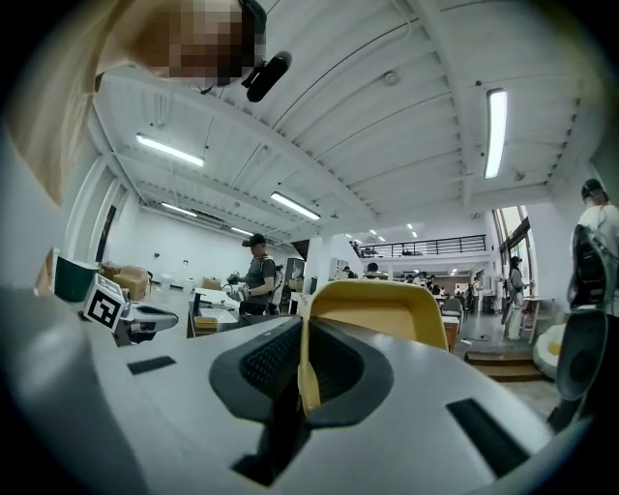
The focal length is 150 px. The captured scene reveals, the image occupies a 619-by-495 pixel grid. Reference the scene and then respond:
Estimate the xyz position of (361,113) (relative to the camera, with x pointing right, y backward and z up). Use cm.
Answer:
(57.9, -121.0, 142.6)

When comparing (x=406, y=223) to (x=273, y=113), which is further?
(x=406, y=223)

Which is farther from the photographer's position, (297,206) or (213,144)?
(297,206)

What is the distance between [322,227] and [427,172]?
10.463 ft

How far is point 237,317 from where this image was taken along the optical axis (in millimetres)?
1235

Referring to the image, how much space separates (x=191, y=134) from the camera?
1.552 metres

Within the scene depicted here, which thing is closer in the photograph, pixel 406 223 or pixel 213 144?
pixel 213 144

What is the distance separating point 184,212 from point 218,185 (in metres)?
2.377

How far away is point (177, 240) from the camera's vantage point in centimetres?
409.3

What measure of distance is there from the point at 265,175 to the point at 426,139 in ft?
8.412

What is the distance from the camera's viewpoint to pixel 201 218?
174.91 inches

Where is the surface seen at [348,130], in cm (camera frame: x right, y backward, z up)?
(49.1, -144.9, 138.0)

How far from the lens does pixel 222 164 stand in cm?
226.9

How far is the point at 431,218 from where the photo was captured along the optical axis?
2.440m

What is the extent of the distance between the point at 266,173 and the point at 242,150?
2.004 ft

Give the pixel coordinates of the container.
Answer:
[387, 308]

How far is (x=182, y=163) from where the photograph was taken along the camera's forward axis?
2.183m

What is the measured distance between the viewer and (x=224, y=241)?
195.35 inches
